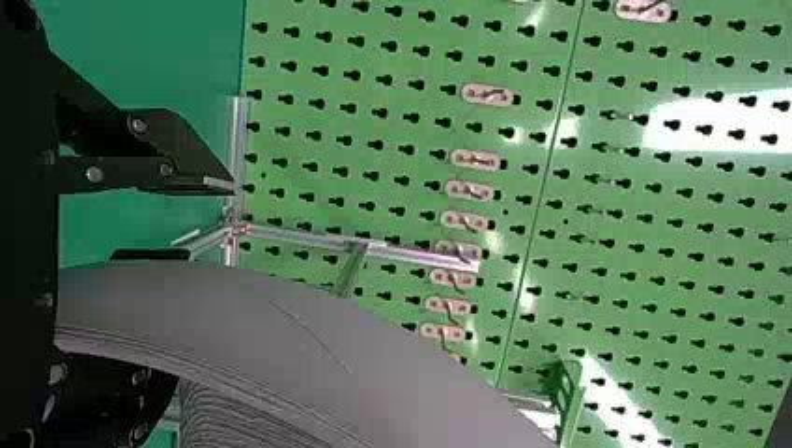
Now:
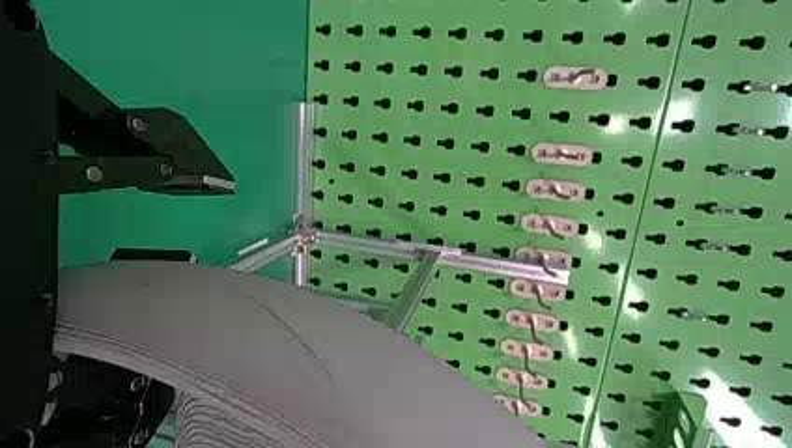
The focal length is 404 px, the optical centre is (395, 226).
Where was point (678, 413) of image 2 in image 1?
[562, 377]
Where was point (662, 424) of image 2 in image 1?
[549, 388]
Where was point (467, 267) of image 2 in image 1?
[393, 258]
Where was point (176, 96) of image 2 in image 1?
[120, 81]
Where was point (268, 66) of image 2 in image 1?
[206, 58]
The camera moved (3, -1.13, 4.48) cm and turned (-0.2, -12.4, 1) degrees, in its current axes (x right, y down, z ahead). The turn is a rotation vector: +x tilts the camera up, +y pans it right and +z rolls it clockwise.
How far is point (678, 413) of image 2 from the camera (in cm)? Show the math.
In image 1: (562, 377)
Lens distortion: small
Without the rotation = (562, 377) rotated by (0.2, 12.4, -1) degrees = (679, 390)
Disparity in y = 390 - 413 = -23 px
Pixels from centre = 390 - 226 = 164 px
Depth = (focal length * move down - pixels from centre * move ahead) / disparity = (404 * (-1.13) - 164 * 4.48) / (-23) = (-456.52 - 734.72) / (-23) = -1191.24 / (-23) = 51.8 cm
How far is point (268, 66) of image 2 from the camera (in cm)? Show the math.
In image 1: (206, 58)
Lens distortion: small
Without the rotation = (206, 58) rotated by (0.2, 12.4, -1) degrees = (301, 71)
Disparity in x = 301 - 268 = 33 px
Pixels from centre = 301 - 395 = -94 px
Depth = (focal length * move right - pixels from centre * move ahead) / disparity = (404 * 3 - (-94) * 4.48) / 33 = (1212 - (-421.12)) / 33 = 1633.12 / 33 = 49.5 cm
